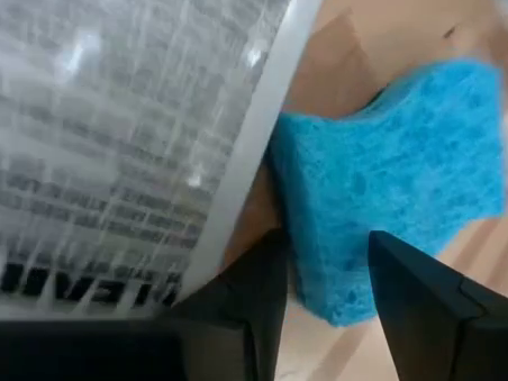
Prompt: For a straight-on approach to the blue sponge, what lateral and vertical repositioning does the gripper need first?
a) 2 cm to the right / 2 cm up b) 2 cm to the right / 2 cm down
Response: a) 2 cm to the right / 2 cm up

Prompt: What's the camera's distance to the blue sponge?
a) 5 cm b) 11 cm
Response: b) 11 cm

